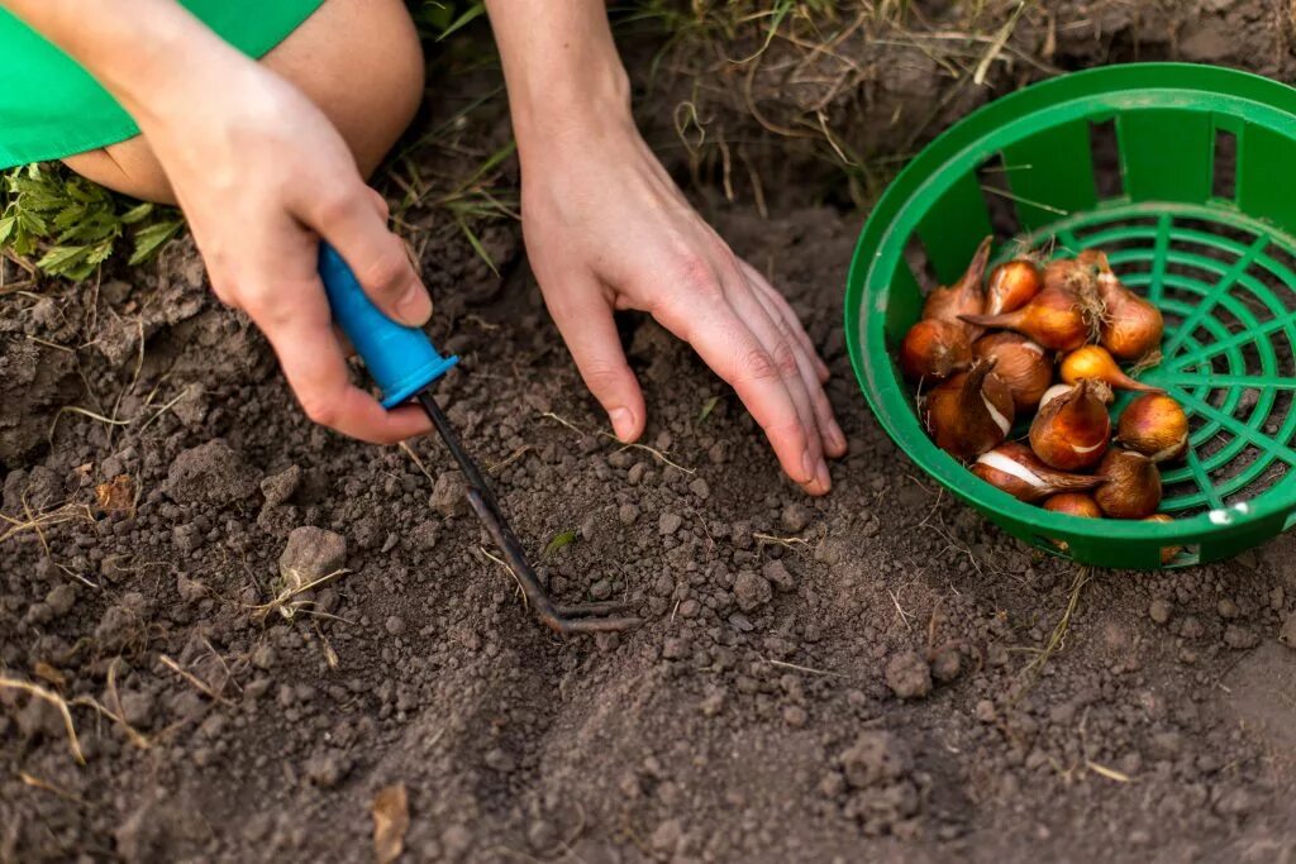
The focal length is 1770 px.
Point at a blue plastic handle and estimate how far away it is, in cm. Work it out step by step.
Pixel: (380, 335)
Edge pixels: (320, 244), (423, 387)
Apparent size = √((423 - 320)² + (387 - 244)²) = 176 px
Physical size ≈ 5.8 cm
Depth = focal length × physical size / apparent size = 1770 × 5.8 / 176 = 58.3 cm
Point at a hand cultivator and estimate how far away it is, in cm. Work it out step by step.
Pixel: (414, 380)
Edge pixels: (320, 248), (585, 633)
Apparent size = √((585 - 320)² + (633 - 248)²) = 467 px
Physical size ≈ 15.4 cm
Depth = focal length × physical size / apparent size = 1770 × 15.4 / 467 = 58.4 cm
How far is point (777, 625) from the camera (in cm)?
66.5
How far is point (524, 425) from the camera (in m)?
0.72
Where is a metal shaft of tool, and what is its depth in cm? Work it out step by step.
Pixel: (514, 548)
Edge pixels: (415, 397), (589, 631)
Apparent size = √((589 - 415)² + (631 - 397)²) = 292 px
Physical size ≈ 10.7 cm
Depth = focal length × physical size / apparent size = 1770 × 10.7 / 292 = 64.9 cm
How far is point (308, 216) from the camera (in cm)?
54.7
